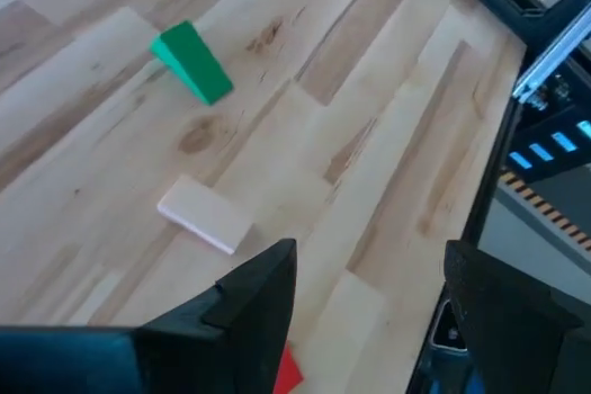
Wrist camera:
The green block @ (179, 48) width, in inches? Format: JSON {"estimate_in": 1.2}
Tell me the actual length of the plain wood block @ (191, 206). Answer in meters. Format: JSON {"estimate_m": 0.060}
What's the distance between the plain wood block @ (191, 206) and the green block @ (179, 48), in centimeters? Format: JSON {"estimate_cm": 12.4}
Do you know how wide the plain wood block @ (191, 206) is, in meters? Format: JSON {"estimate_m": 0.031}
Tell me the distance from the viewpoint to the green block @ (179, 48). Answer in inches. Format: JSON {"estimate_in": 10.9}
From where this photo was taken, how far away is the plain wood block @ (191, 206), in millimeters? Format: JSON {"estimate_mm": 254}
